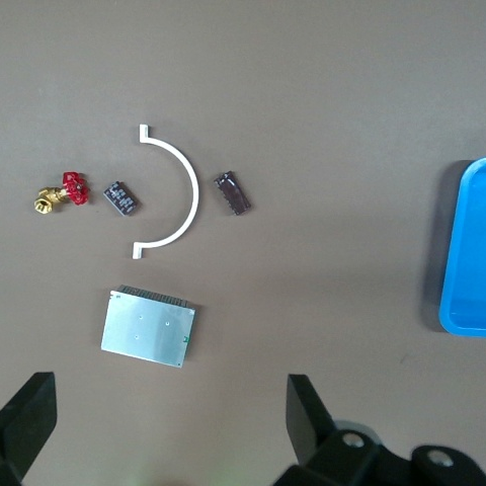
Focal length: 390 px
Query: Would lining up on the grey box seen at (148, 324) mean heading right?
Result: no
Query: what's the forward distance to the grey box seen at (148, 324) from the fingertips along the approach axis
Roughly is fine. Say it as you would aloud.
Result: forty-three centimetres
